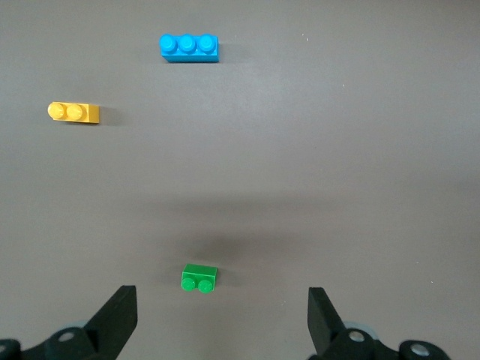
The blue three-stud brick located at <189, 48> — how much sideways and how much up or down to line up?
3.0in left and 9.9in up.
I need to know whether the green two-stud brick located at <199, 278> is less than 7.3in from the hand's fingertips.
Nope.
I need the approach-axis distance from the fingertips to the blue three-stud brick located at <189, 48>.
12.8in.
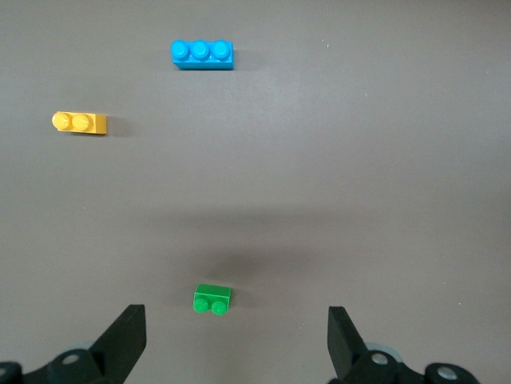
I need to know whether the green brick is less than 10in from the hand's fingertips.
Nope.
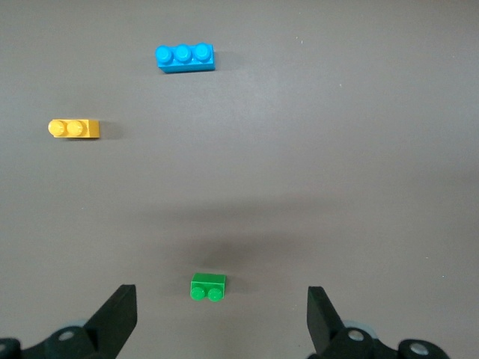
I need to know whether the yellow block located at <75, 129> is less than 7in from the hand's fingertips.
Nope.
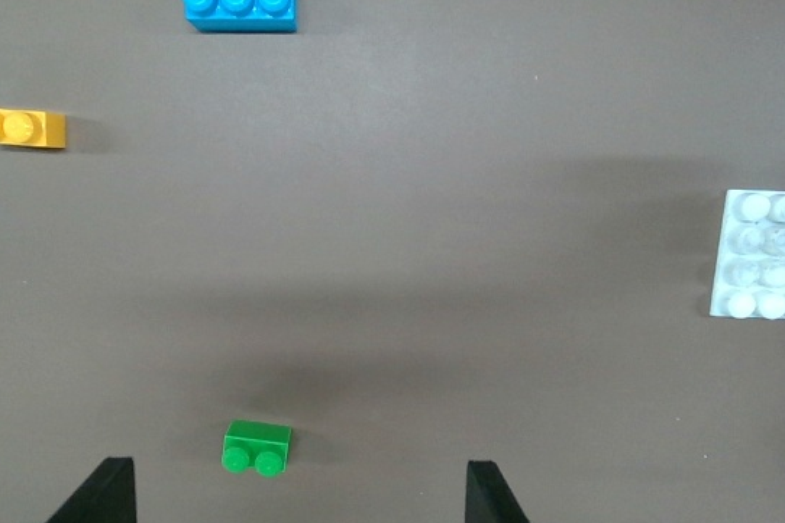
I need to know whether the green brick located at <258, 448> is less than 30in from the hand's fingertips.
Yep.
